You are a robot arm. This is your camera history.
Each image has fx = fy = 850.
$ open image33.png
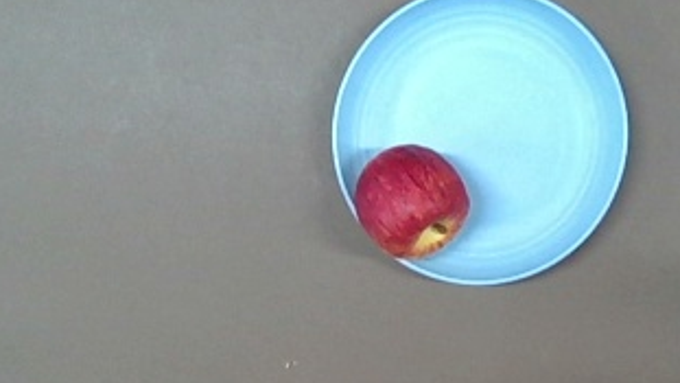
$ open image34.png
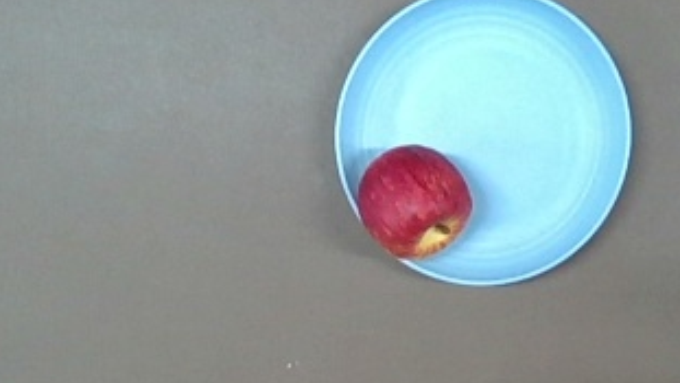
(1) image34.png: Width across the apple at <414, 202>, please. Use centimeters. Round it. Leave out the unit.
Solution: 7
